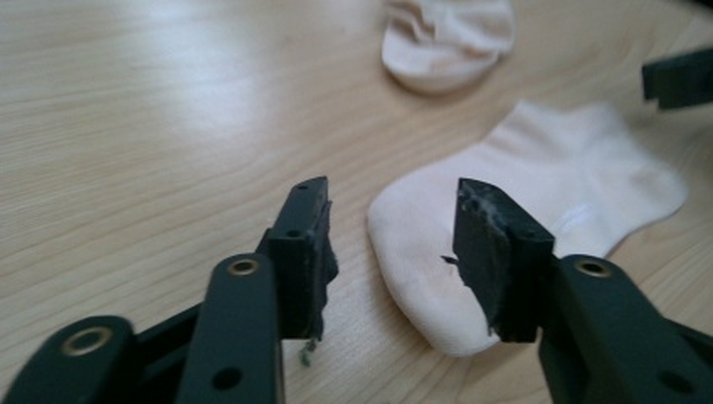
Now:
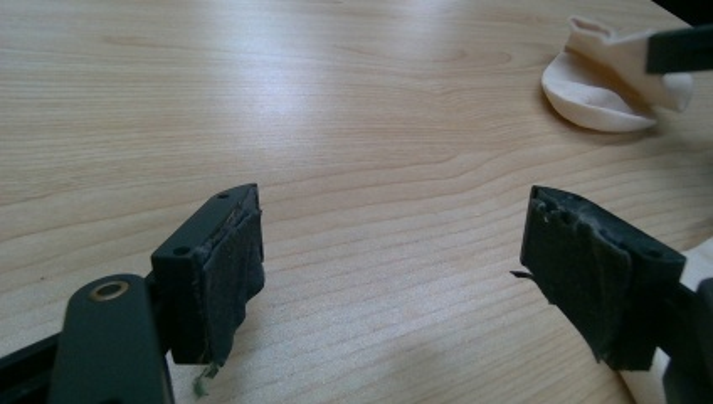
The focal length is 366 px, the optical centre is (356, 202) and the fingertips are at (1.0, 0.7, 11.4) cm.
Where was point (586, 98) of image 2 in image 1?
[428, 64]
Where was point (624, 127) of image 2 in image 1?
[470, 79]
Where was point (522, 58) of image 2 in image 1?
[354, 29]
